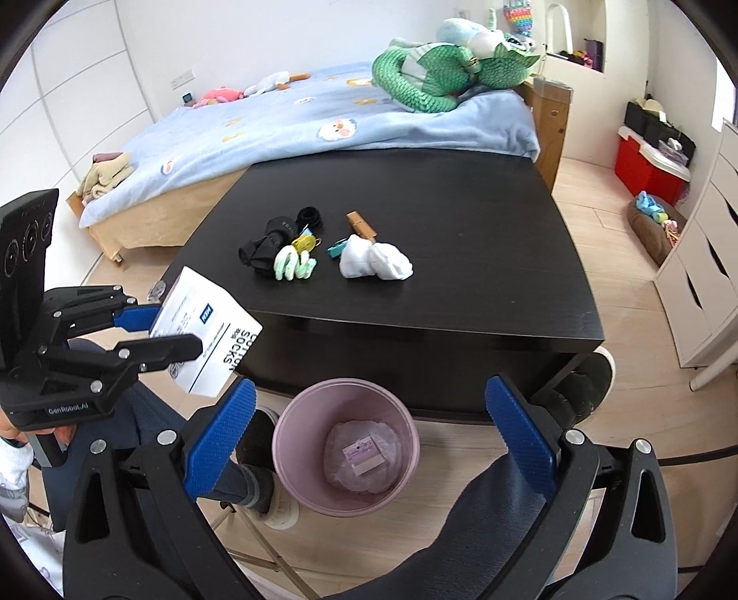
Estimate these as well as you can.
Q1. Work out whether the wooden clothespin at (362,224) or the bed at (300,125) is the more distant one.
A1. bed

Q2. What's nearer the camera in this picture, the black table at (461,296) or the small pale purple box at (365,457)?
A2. black table

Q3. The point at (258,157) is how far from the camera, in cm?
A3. 54.5

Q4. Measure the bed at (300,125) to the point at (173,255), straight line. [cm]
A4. 92.2

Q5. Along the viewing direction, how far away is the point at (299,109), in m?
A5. 0.738

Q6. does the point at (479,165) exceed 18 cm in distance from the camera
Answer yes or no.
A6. yes

